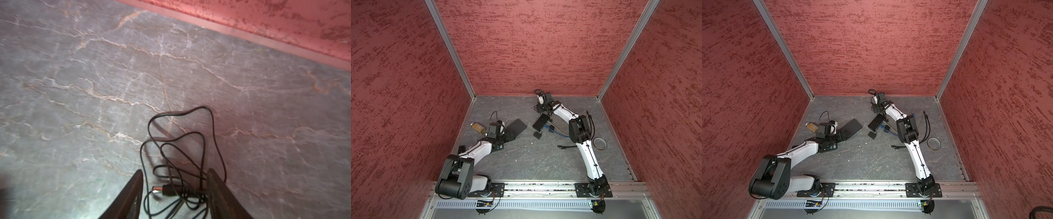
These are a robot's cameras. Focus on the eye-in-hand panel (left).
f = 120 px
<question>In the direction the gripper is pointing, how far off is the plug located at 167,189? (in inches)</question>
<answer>0.5 inches</answer>
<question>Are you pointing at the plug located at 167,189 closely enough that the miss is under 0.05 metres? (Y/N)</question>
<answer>Y</answer>
